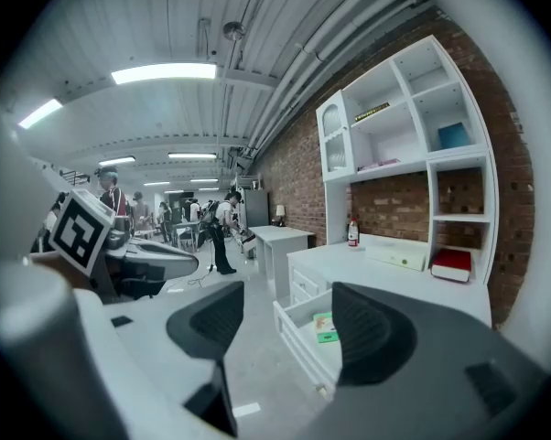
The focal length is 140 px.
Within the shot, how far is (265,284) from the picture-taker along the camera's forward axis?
1.940 metres

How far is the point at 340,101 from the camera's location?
2.343ft

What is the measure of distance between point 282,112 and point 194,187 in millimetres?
4012

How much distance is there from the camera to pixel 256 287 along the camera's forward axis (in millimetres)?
1844

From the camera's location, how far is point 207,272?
235.5 centimetres

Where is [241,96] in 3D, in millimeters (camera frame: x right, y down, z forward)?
(-594, -2018, 1762)

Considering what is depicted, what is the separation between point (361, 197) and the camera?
1.029 metres

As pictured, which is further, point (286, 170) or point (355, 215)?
point (286, 170)

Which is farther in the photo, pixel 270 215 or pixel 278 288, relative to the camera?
pixel 270 215

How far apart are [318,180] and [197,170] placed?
463.2cm

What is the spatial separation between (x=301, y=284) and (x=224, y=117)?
3076 mm

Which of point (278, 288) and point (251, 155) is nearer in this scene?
point (278, 288)

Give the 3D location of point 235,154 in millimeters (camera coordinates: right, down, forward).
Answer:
(-1155, -1872, 3636)

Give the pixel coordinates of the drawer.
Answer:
(301, 343)

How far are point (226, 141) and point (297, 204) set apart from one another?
2.572m

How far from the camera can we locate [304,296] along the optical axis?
76.4 centimetres

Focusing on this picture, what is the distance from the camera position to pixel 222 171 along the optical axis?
15.438 feet

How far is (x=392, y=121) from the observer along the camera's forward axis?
555mm
